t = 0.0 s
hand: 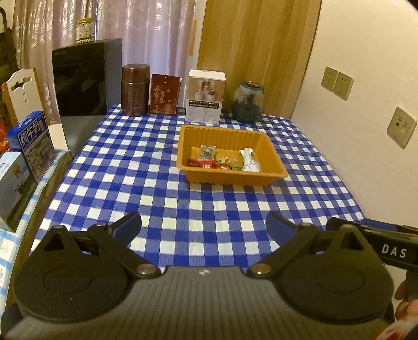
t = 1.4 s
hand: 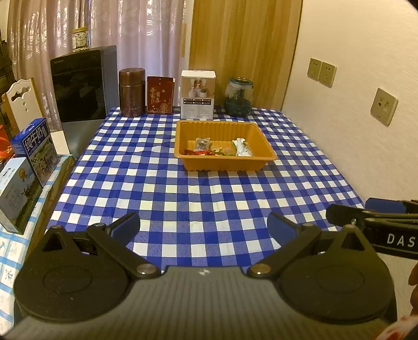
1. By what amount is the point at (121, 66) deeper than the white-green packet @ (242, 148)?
84.5 cm.
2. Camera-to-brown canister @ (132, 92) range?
70.7 cm.
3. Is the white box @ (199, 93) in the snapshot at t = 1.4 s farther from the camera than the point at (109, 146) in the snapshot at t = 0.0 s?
Yes.
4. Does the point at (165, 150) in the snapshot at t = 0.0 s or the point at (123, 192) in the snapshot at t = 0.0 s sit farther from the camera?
The point at (165, 150) in the snapshot at t = 0.0 s.
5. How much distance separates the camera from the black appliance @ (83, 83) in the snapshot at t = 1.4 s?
80.7 cm.
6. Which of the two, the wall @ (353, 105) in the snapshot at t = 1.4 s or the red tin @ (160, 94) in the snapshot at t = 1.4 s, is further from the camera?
The red tin.
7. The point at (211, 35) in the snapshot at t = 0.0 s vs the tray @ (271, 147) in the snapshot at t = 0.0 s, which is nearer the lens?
The tray @ (271, 147) in the snapshot at t = 0.0 s.
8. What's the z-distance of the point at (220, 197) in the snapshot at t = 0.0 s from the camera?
46.4 cm.
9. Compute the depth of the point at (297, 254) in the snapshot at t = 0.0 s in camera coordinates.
6.6 cm.
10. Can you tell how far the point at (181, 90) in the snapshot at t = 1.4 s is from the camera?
72.4 cm.
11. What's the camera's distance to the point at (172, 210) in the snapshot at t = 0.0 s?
41.3 cm.
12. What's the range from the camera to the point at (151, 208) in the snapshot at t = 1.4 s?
42.0 cm.
